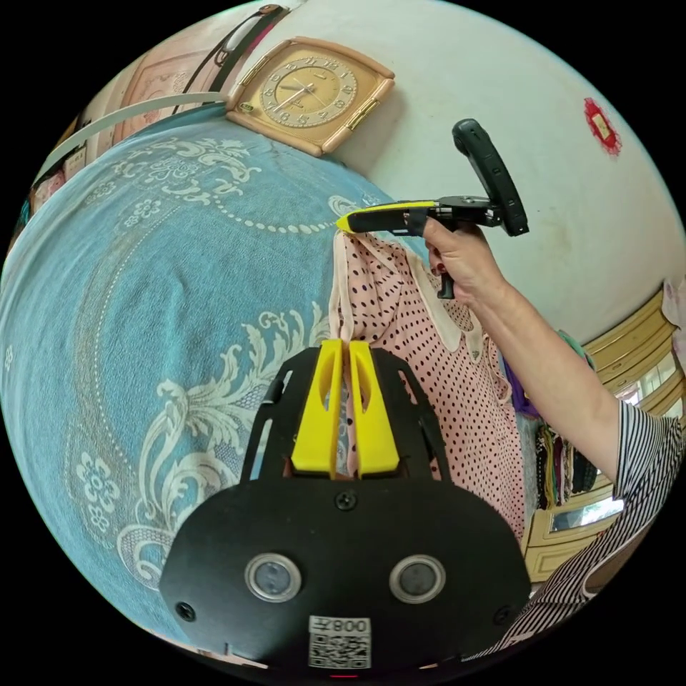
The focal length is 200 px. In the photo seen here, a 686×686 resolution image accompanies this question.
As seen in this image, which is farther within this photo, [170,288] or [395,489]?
[170,288]

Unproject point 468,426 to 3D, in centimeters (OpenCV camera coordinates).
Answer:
(24.8, 15.7, 34.3)

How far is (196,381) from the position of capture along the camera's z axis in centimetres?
13.7

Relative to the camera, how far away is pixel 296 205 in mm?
302

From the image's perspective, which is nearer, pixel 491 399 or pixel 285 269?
pixel 285 269

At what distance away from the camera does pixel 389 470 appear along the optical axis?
62 millimetres

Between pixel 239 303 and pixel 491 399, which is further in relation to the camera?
pixel 491 399

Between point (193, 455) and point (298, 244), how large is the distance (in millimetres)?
282

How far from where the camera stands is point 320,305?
0.801ft

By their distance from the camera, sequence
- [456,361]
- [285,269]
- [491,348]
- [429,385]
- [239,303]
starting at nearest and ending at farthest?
[239,303], [285,269], [429,385], [456,361], [491,348]

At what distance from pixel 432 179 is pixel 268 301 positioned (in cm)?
78.9

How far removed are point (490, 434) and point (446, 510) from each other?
19.21 inches

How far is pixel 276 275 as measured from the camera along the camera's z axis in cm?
22.5

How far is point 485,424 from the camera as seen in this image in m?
0.380

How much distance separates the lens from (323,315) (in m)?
0.242

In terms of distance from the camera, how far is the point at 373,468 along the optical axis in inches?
2.43

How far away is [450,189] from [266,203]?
0.714m

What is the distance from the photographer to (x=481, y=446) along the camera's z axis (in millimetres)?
350

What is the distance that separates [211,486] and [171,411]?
65 mm

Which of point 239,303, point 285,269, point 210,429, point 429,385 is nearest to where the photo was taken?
point 210,429

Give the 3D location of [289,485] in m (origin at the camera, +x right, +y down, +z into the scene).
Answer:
(-0.017, 0.040, 0.050)

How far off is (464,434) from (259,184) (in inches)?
24.25

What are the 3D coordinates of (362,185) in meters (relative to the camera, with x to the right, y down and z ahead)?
(0.054, -0.525, 0.515)
